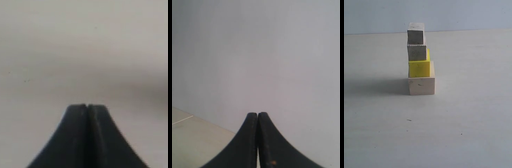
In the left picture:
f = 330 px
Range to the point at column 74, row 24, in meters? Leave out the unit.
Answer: 0.477
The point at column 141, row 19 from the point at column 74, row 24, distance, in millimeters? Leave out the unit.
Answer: 117
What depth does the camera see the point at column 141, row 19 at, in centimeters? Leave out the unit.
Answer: 52.6
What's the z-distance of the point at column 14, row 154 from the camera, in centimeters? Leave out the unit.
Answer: 30.8
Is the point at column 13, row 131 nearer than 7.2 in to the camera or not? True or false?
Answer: False
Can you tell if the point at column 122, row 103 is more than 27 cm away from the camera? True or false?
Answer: True
